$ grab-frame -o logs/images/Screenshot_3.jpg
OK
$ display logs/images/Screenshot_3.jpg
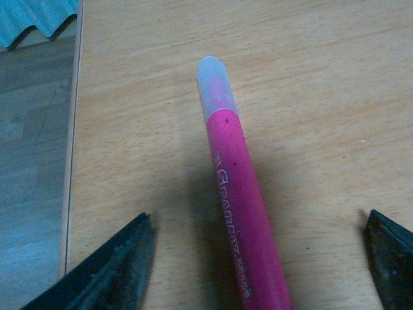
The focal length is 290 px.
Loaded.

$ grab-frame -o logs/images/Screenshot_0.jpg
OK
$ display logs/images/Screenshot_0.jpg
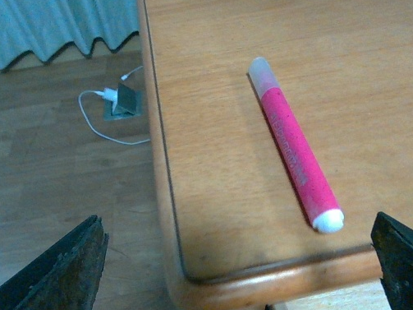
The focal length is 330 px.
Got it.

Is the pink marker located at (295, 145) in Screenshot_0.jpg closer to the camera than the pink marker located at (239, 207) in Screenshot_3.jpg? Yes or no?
No
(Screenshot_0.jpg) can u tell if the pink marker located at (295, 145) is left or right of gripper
Right
